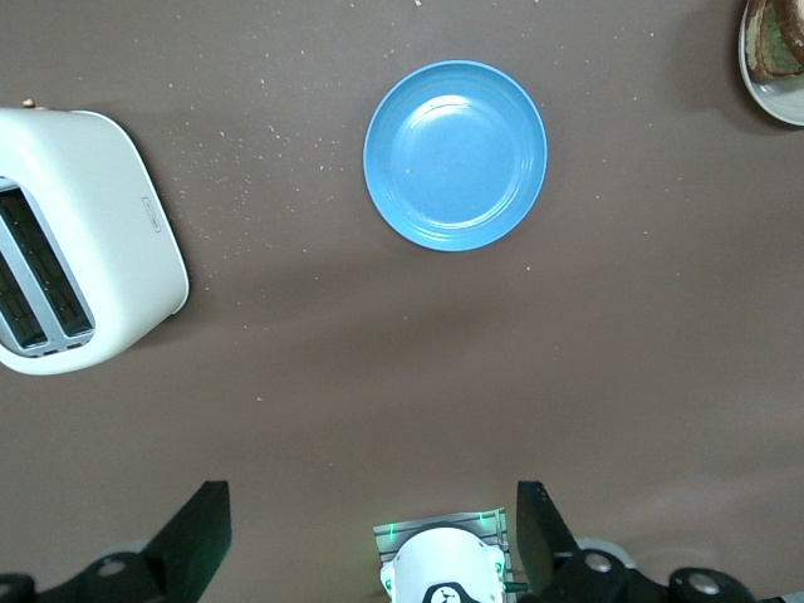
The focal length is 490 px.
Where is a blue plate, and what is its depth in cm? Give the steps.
Pixel: (456, 138)
Endpoints: (388, 222), (522, 89)
Span in the image = √((522 − 388)² + (222 − 89)²) = 189 px
Actual span ≈ 19.6 cm
Depth = focal length × actual span ÷ span in the image = 490 × 19.6 ÷ 189 = 50.8 cm
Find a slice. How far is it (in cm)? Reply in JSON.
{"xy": [771, 62], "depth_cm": 49.5}
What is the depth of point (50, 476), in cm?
65.7
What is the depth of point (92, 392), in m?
0.62
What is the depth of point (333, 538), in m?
0.72
